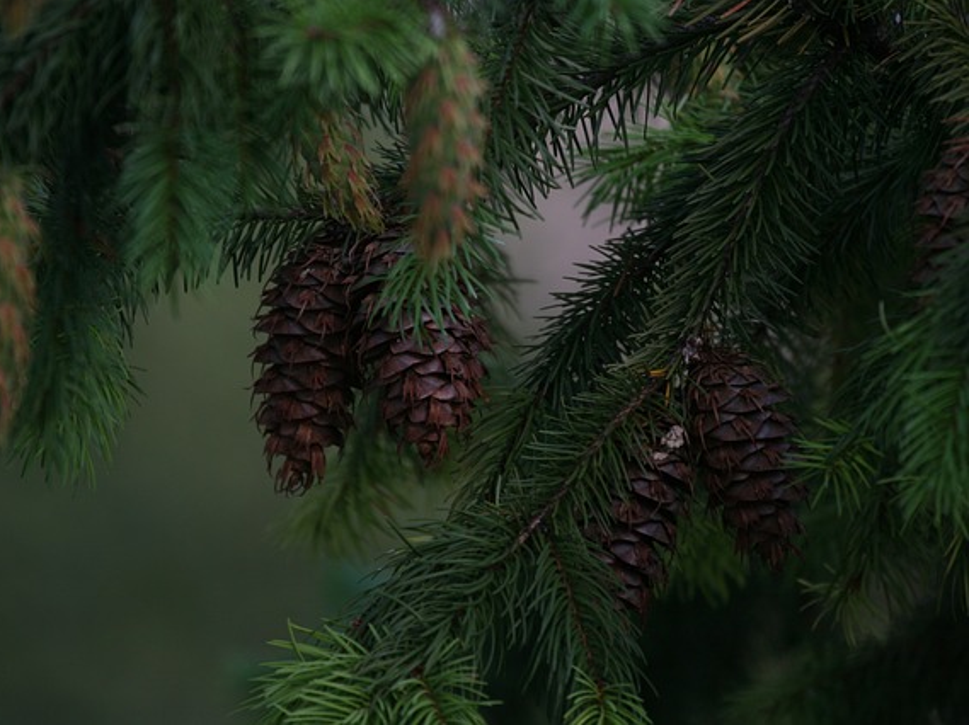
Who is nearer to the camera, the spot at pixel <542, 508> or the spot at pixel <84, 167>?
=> the spot at pixel <84, 167>
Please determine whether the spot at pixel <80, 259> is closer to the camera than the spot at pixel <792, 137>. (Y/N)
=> Y
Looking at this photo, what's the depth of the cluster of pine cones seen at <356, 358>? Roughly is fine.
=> about 53 centimetres
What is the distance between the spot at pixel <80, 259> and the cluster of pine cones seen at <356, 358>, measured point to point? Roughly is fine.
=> about 10 centimetres
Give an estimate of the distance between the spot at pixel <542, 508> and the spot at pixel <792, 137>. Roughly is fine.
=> about 13 centimetres
